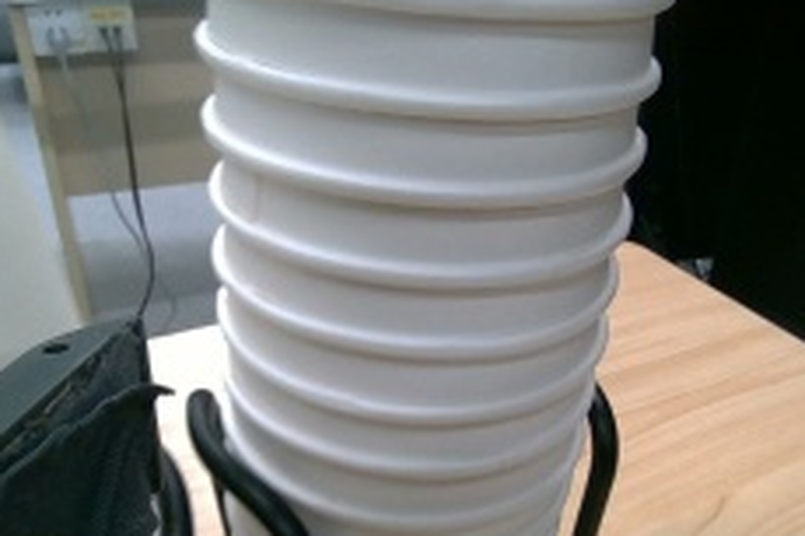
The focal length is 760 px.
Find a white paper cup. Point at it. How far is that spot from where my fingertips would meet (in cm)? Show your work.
Where the fingertips would meet: at (505, 387), depth ≈ 11.4 cm
White paper cup: at (439, 239), depth ≈ 12.4 cm
Forward = object depth - fingertip depth = 12.4 - 11.4 = 1.0 cm
Right of the fingertips ≈ -1.0 cm
Down from the fingertips ≈ -2.3 cm
Distance = √(forward² + right² + down²) = √(1.0² + (-1.0)² + (-2.3)²) = 2.7 cm
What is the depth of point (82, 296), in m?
1.615
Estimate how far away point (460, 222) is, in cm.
12.4
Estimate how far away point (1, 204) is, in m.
0.108
